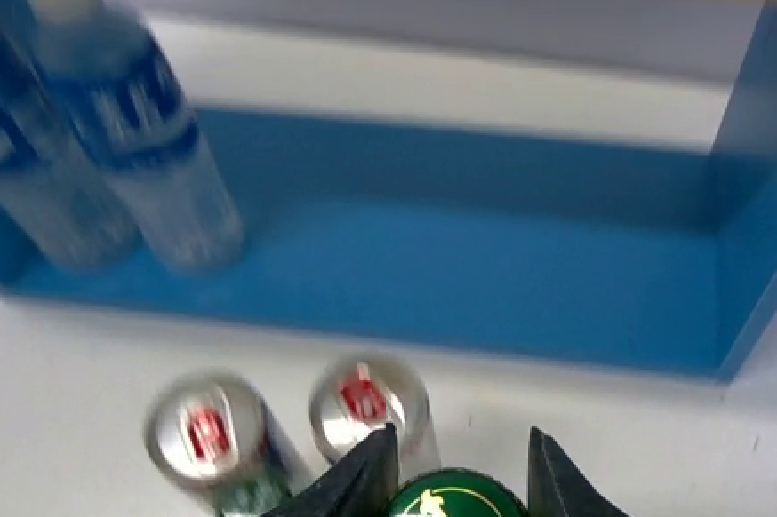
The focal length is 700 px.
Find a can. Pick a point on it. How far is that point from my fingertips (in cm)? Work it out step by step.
Where the fingertips would meet: at (460, 449), depth ~ 14.9 cm
Can: at (367, 393), depth ~ 30.5 cm
Forward = object depth - fingertip depth = 30.5 - 14.9 = 15.6 cm
Right of the fingertips ~ -4.6 cm
Down from the fingertips ~ -0.5 cm
Distance = sqrt(forward**2 + right**2 + down**2) = sqrt(15.6**2 + (-4.6)**2 + (-0.5)**2) = 16.3 cm
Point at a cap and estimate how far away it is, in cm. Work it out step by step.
Pixel: (205, 432)
Edges: (163, 472), (248, 386)
Size in pixels = sqrt((248 - 163)**2 + (472 - 386)**2) = 121 px
True size ~ 4.9 cm
Distance = focal length * true size / size in pixels = 700 * 4.9 / 121 = 28.3 cm
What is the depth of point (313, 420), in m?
0.301
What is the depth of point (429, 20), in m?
0.595
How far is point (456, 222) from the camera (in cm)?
50.7
